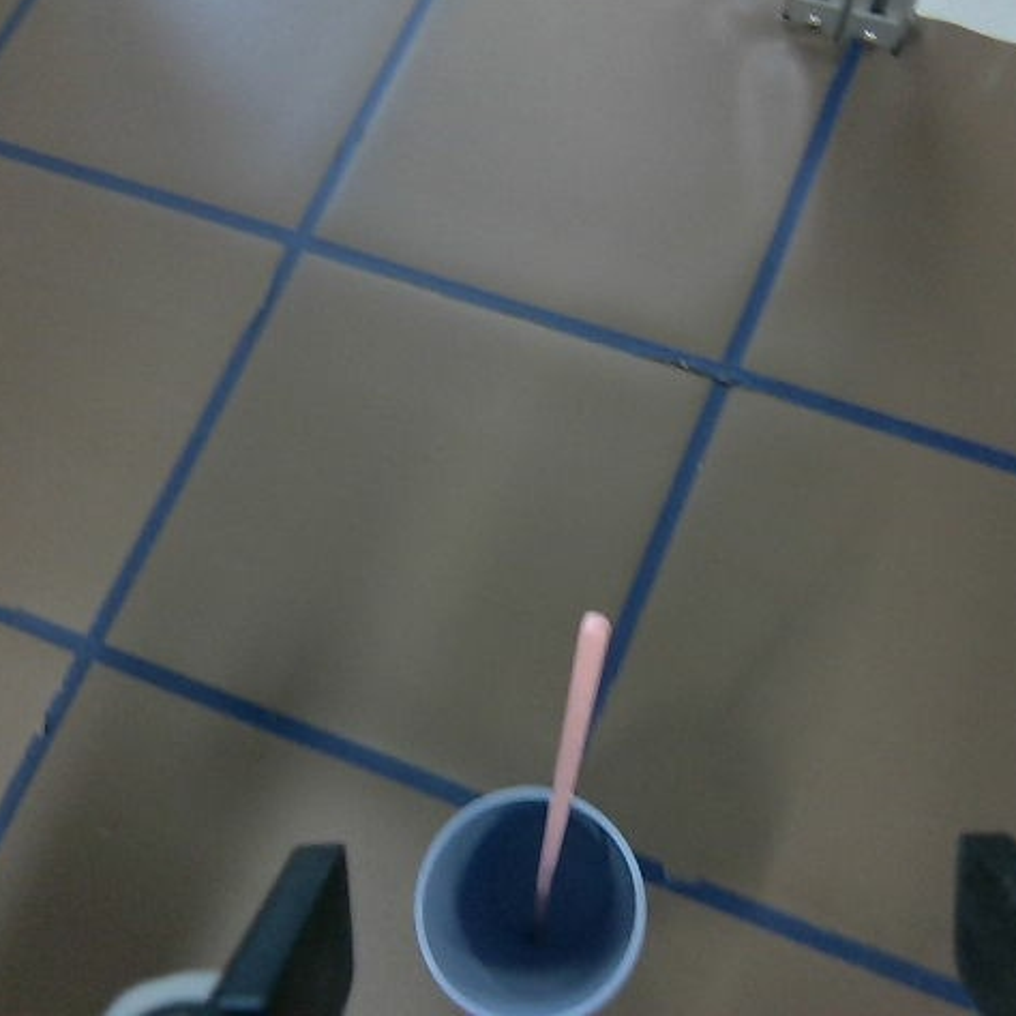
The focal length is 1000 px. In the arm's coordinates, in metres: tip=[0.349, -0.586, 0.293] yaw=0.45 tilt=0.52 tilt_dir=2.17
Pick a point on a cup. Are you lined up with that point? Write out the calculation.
Cup: pixel (498, 963)
Spot straight below the gripper: (668, 901)
Gap right in the image ≈ -0.068 m
Gap up in the image ≈ -0.023 m
Image right, in the arm's axes = (cos(yaw), sin(yaw)) = (cos(0.45), sin(0.45)) = (0.900, 0.435)
Image up, in the arm's axes = (-sin(yaw), cos(yaw)) = (-0.435, 0.900)
Move = gap right * image right + gap up * image up = -0.068 * (0.900, 0.435) + (-0.023) * (-0.435, 0.900) = (-0.051, -0.050) m
New position = tip + move = (0.349, -0.586) + (-0.051, -0.050) = (0.298, -0.636) m
Length of the move = sqrt((-0.051)^2 + (-0.050)^2) = 0.071 m
Lined up (within 0.02 m)? 0.071 >= 0.02, so no
